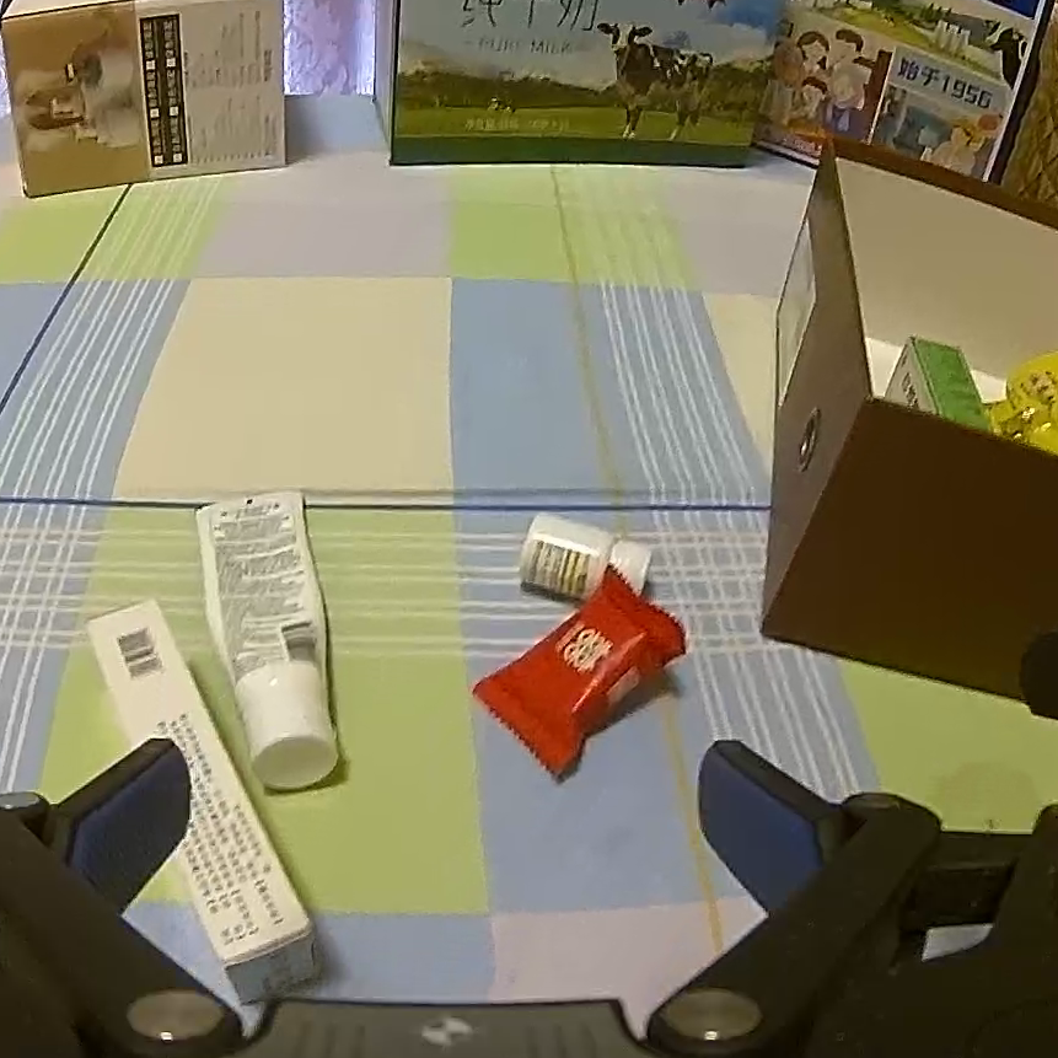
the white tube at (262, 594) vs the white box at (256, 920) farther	white tube
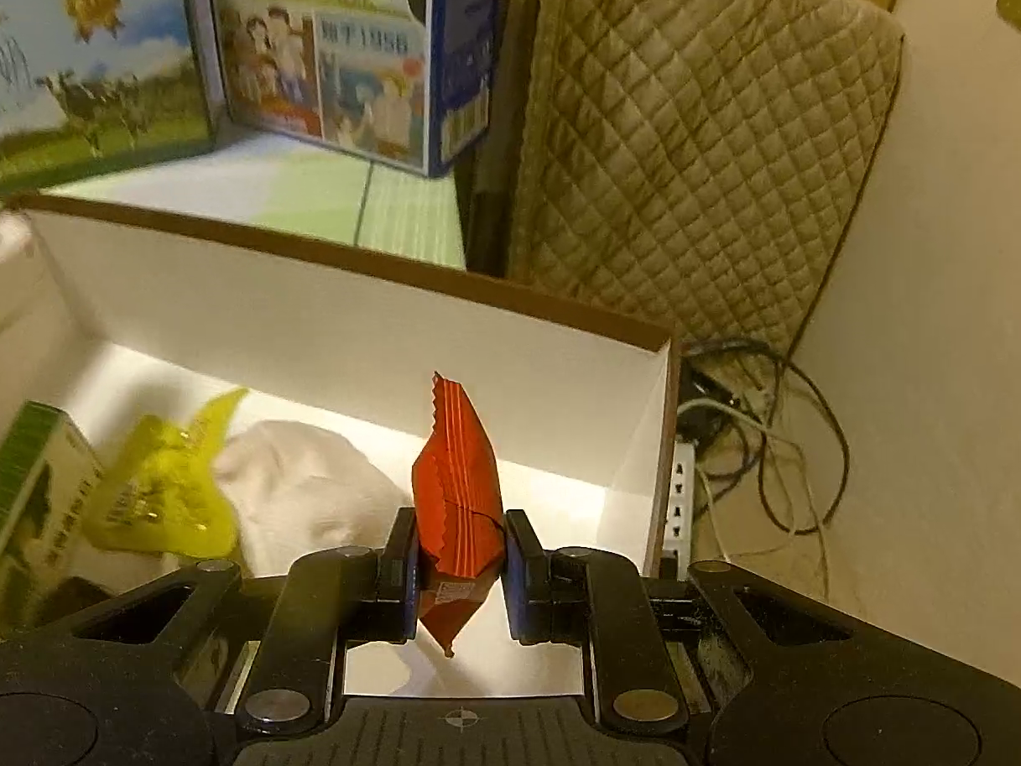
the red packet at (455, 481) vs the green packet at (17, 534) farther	green packet
